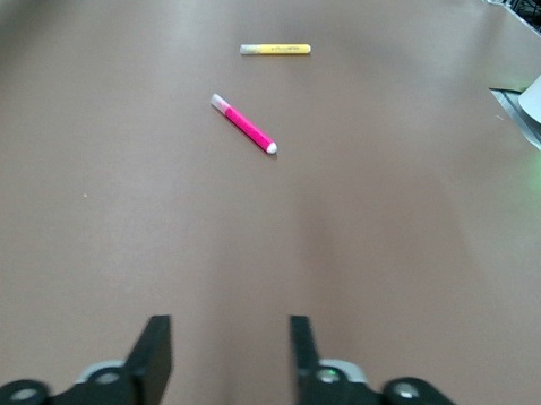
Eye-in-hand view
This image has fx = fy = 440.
camera depth of the pink pen (inches): 22.5
required vertical fingertip shift to the pink pen, wrist frame (inches; count down as positive): -4.0
